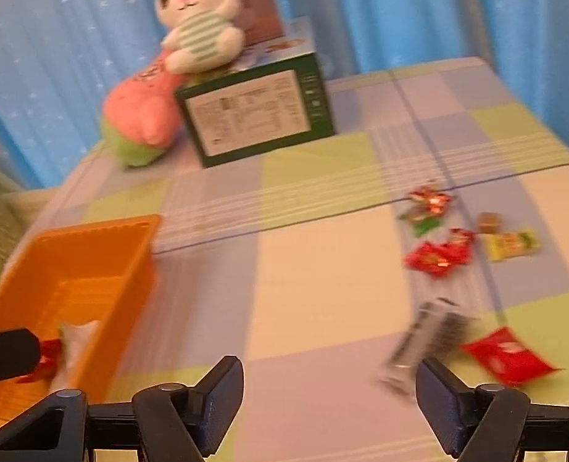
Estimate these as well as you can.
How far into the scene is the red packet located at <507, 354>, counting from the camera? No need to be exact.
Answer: 11 inches
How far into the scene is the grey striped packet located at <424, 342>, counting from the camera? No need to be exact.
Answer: 13 inches
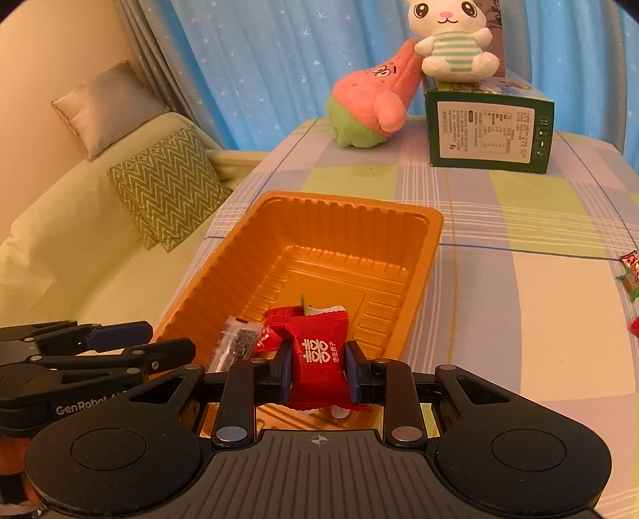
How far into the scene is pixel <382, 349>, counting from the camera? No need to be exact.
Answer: 10 inches
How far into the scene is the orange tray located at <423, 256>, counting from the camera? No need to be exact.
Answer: 9 inches
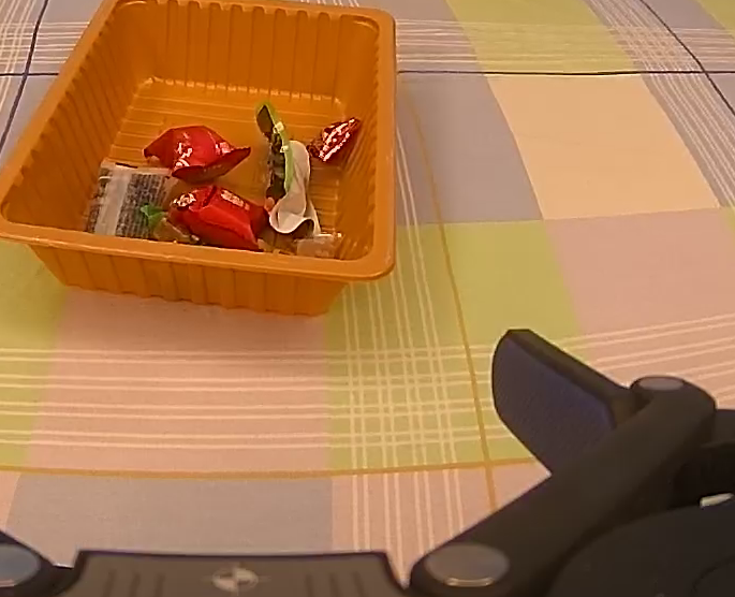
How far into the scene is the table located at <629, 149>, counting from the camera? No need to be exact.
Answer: 23 inches
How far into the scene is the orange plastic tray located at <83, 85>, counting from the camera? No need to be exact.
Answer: 19 inches
